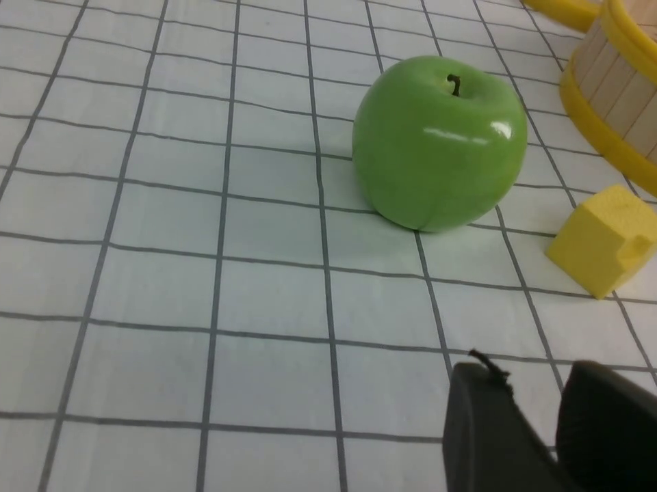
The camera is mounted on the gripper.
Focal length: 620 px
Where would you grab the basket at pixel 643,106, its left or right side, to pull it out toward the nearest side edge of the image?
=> right
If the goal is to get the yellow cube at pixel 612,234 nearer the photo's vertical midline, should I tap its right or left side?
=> right
